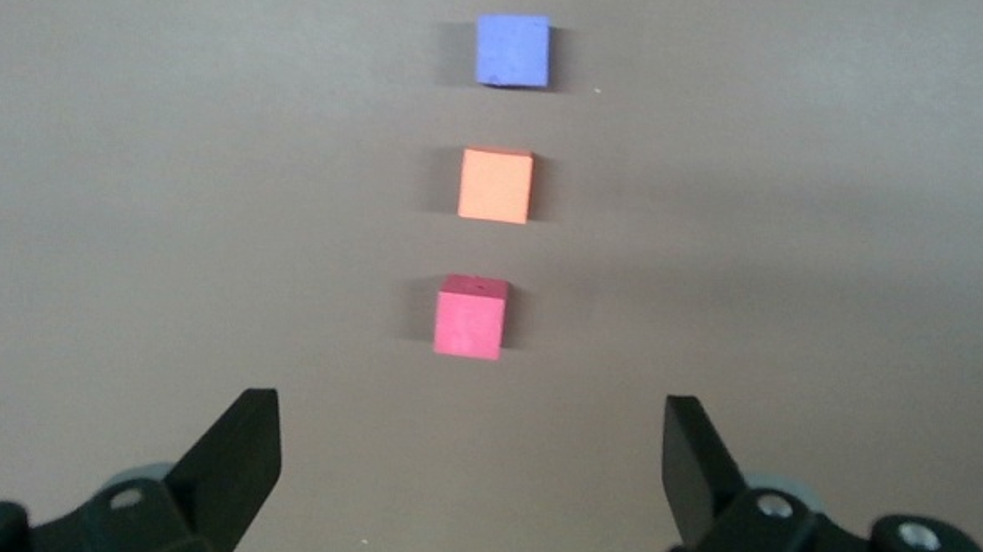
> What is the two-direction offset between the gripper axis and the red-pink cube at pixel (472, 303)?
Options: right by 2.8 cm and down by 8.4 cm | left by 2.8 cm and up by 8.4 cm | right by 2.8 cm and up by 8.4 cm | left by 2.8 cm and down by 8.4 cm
left by 2.8 cm and down by 8.4 cm
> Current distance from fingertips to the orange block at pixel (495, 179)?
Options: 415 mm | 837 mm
415 mm
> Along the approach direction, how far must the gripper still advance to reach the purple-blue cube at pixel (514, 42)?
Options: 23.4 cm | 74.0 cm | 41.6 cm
41.6 cm
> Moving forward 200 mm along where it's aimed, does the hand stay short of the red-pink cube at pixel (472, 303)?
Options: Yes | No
Yes
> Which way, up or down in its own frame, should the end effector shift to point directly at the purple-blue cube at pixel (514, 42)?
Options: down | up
up
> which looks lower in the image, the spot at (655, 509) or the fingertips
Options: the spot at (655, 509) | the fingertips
the spot at (655, 509)
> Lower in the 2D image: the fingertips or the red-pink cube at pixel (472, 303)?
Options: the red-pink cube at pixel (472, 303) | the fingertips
the fingertips
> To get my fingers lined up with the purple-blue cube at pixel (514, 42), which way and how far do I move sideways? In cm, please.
Right by 1.0 cm.
